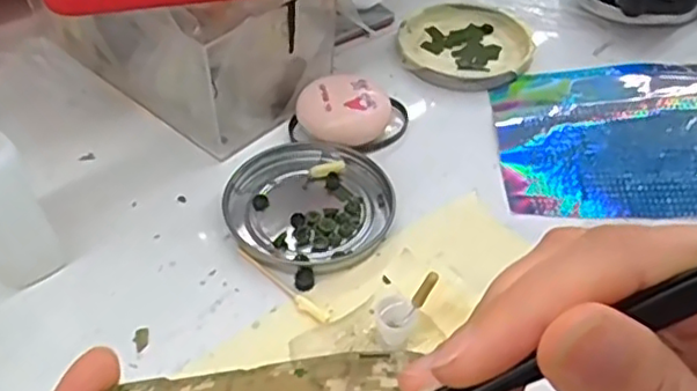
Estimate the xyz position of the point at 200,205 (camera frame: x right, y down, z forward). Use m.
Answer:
(-0.071, 0.005, 0.343)

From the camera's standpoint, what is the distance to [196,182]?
355 mm

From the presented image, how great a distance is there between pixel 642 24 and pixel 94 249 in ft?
1.194

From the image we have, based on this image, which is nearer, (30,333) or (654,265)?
(654,265)

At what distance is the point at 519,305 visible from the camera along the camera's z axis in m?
0.143

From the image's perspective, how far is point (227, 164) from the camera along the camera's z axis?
0.366 metres

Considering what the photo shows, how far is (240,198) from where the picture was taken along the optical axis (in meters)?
0.352

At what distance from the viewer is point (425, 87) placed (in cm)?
42.0

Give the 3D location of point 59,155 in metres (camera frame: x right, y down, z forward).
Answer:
(-0.150, -0.021, 0.372)

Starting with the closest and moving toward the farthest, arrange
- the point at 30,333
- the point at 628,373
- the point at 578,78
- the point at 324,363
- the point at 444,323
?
the point at 628,373 < the point at 324,363 < the point at 444,323 < the point at 30,333 < the point at 578,78

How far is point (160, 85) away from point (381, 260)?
155mm

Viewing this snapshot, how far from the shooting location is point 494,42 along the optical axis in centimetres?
45.0

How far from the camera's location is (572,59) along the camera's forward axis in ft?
1.487

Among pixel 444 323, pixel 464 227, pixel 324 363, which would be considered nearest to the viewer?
pixel 324 363

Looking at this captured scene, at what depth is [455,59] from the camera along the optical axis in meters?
0.437

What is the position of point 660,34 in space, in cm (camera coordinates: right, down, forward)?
(20.4, -10.5, 46.7)

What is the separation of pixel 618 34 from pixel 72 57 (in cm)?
34.1

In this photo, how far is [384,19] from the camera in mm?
456

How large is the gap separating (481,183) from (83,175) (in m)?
0.200

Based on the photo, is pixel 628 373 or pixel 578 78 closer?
pixel 628 373

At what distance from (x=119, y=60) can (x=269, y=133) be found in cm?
9.6

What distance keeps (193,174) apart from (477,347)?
0.244 m

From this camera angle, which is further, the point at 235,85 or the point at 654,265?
the point at 235,85
